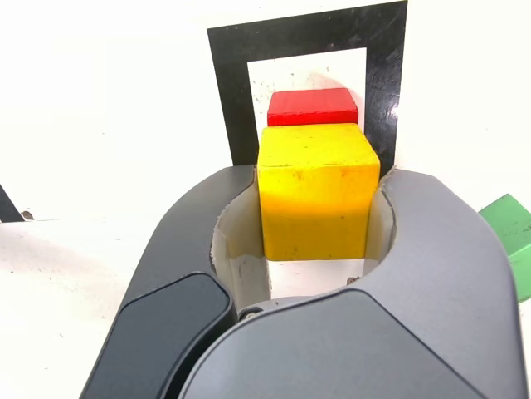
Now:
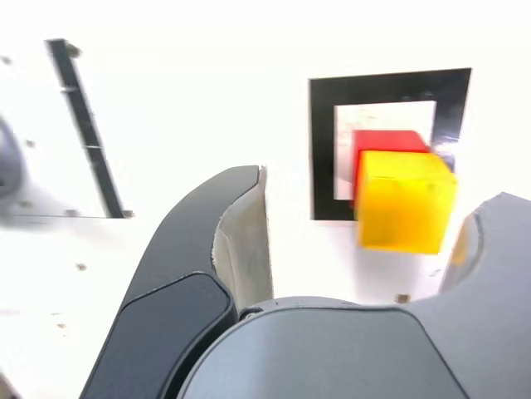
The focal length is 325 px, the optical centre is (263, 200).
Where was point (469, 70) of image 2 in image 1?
[403, 4]
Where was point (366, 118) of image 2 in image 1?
[286, 76]
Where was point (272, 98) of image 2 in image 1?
[167, 58]
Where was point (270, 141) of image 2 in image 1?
[176, 114]
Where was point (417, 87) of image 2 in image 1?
[343, 31]
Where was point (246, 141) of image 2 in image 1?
[147, 116]
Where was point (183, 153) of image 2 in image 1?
[74, 137]
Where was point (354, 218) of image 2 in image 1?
hidden
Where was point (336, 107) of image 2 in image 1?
[249, 64]
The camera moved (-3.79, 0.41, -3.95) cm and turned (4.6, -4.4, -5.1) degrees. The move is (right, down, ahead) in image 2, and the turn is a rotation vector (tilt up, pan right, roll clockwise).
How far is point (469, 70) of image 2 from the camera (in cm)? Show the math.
In image 1: (403, 4)
Lens distortion: small
With the camera's turn undone = (403, 4) rotated by (-4.6, 4.4, 5.1) degrees = (443, 45)
Shift in x = 443 - 469 = -26 px
Pixels from centre = 443 - 263 = 180 px
Depth = (focal length · move right - pixels from centre · move ahead) / shift = (325 · (-3.79) - 180 · (-3.95)) / (-26) = (-1231.75 - (-711)) / (-26) = -520.75 / (-26) = 20.0 cm
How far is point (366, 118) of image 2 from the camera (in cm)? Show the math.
In image 1: (286, 76)
Lens distortion: small
With the camera's turn undone = (286, 76) rotated by (-4.6, 4.4, 5.1) degrees = (320, 108)
Shift in x = 320 - 366 = -46 px
Pixels from centre = 320 - 263 = 57 px
Depth = (focal length · move right - pixels from centre · move ahead) / shift = (325 · (-3.79) - 57 · (-3.95)) / (-46) = (-1231.75 - (-225.15)) / (-46) = -1006.6 / (-46) = 21.9 cm
